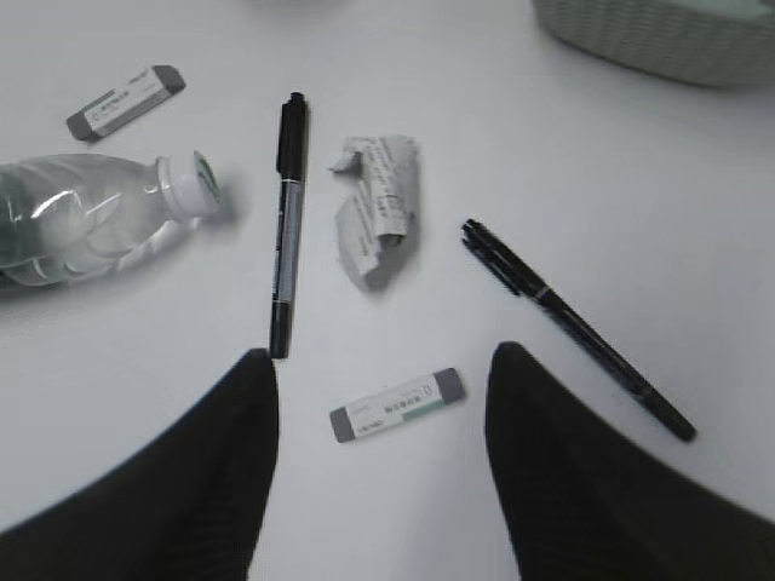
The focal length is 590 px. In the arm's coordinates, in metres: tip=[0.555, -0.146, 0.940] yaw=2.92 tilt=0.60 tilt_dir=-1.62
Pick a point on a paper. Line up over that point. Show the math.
Paper: at (382, 210)
Going straight down, the gripper lands at: (418, 377)
Gap right in the picture ≈ -0.013 m
Gap up in the picture ≈ 0.073 m
Picture right, in the arm's axes = (cos(yaw), sin(yaw)) = (cos(2.92), sin(2.92)) = (-0.976, 0.220)
Picture up, in the arm's axes = (-sin(yaw), cos(yaw)) = (-0.220, -0.976)
Move = gap right × picture right + gap up × picture up = -0.013 × (-0.976, 0.220) + 0.073 × (-0.220, -0.976) = (-0.003, -0.074) m
Target = tip + move = (0.555, -0.146) + (-0.003, -0.074) = (0.552, -0.220) m
Distance to move = √((-0.003)² + (-0.074)²) = 0.074 m
Lined up already (within 0.02 m)? 0.074 ≥ 0.02, so no
